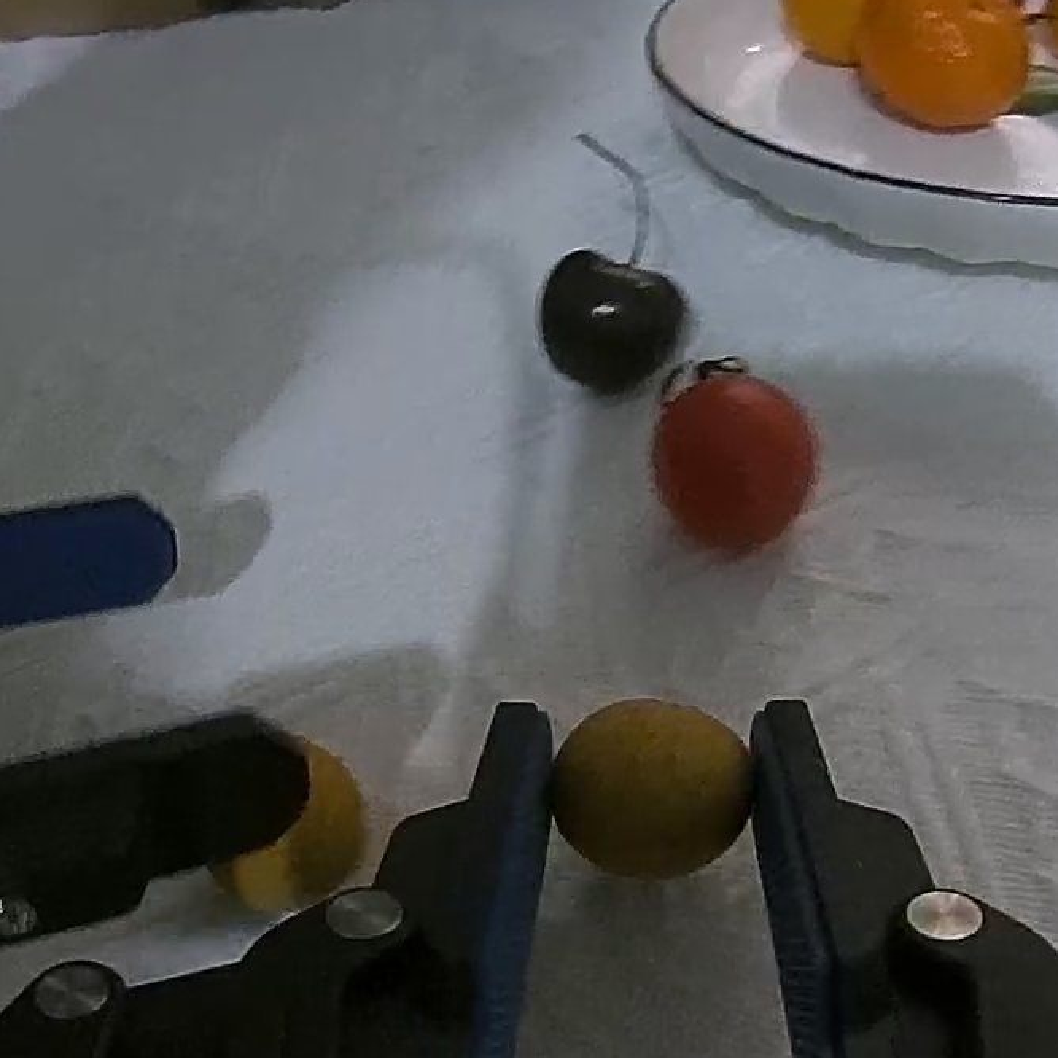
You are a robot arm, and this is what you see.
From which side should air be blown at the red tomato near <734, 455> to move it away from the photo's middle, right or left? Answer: left
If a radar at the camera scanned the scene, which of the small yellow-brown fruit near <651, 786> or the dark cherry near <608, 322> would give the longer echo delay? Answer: the dark cherry
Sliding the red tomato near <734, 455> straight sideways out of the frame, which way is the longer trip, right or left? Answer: left
